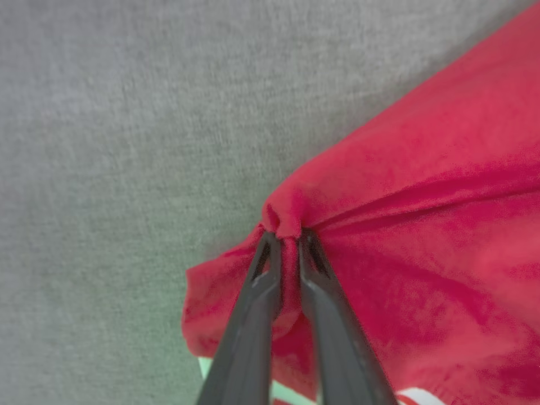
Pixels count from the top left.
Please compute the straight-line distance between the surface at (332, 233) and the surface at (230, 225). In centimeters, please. 3.7 cm
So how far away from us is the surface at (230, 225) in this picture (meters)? 0.103 m
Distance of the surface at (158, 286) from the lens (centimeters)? 10.9 cm
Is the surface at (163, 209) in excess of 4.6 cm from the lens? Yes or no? Yes
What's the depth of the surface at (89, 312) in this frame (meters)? 0.115 m
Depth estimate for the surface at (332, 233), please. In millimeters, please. 97 mm
